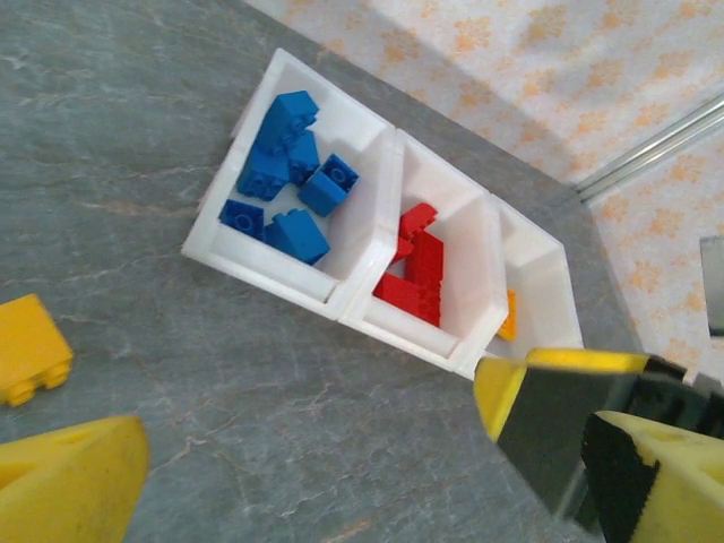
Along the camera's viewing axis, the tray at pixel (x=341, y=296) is 12.8 inches out.
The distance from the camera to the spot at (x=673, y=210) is 28.9 inches.
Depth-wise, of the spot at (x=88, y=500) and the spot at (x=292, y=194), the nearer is the spot at (x=88, y=500).
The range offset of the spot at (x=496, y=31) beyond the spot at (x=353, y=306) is 9.7 inches.
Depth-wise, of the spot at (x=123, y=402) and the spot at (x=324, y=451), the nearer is the spot at (x=123, y=402).
